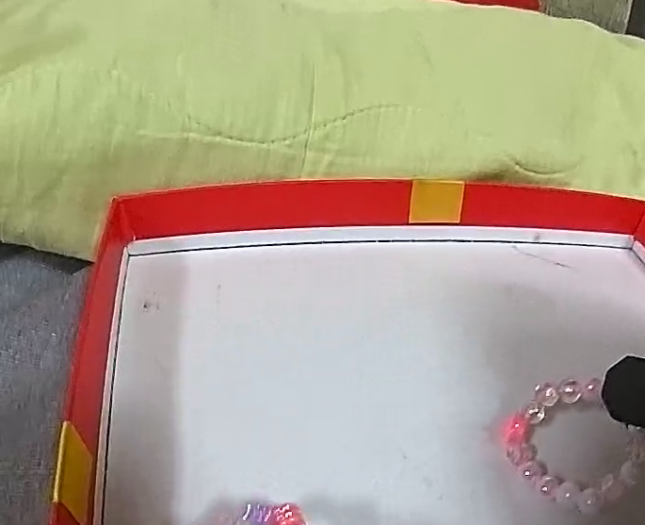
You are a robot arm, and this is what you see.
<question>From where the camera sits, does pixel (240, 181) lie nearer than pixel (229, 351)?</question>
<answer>No</answer>
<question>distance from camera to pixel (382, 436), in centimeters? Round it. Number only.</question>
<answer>18</answer>
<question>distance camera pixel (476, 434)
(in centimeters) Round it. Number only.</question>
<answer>18</answer>
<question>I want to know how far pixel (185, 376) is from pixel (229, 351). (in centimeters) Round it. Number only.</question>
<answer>2</answer>
